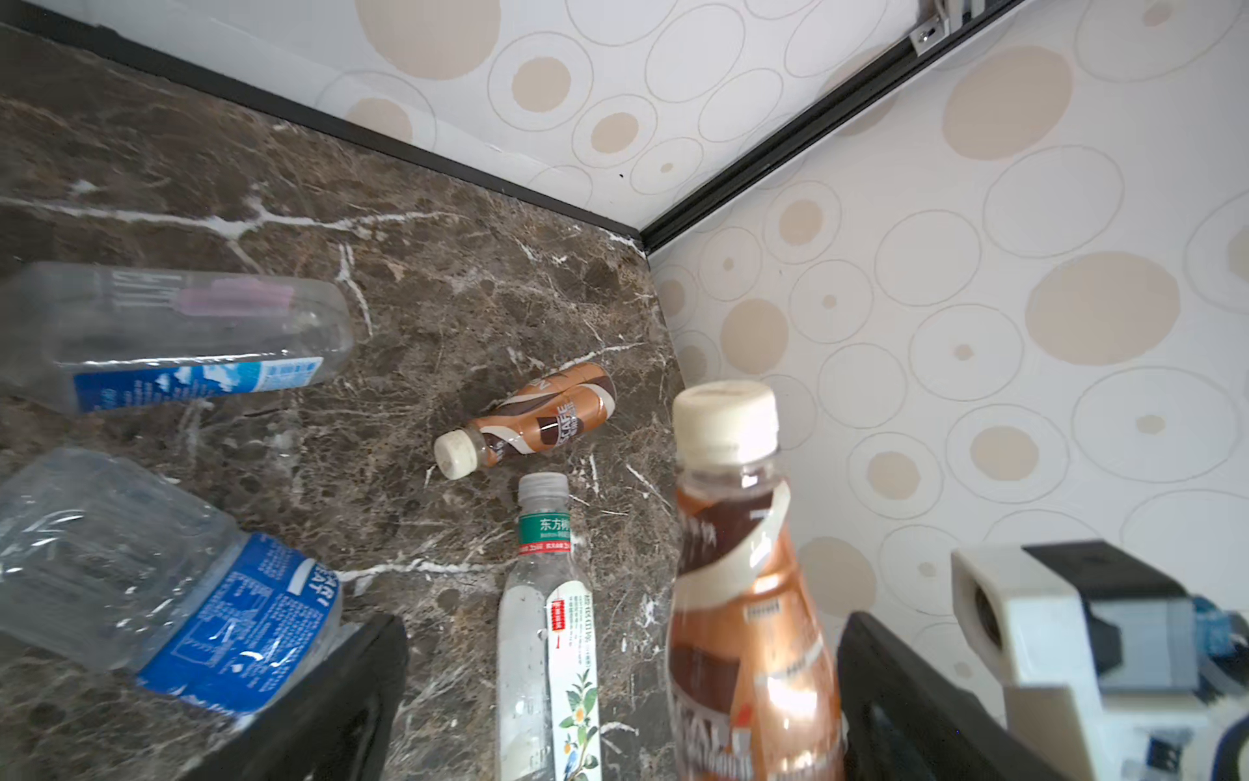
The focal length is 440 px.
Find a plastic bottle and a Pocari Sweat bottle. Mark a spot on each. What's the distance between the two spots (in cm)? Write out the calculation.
Plastic bottle: pixel (110, 337), depth ≈ 18.7 cm
Pocari Sweat bottle: pixel (140, 587), depth ≈ 16.9 cm
Difference in the image plane ≈ 9.9 cm
Depth difference = 18.7 − 16.9 = 1.8 cm
Total distance = √(difference in the image plane² + depth difference²) = √(9.9² + 1.8²) = 10.1 cm
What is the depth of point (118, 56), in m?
0.268
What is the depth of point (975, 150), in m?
0.483
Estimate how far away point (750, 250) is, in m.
0.650
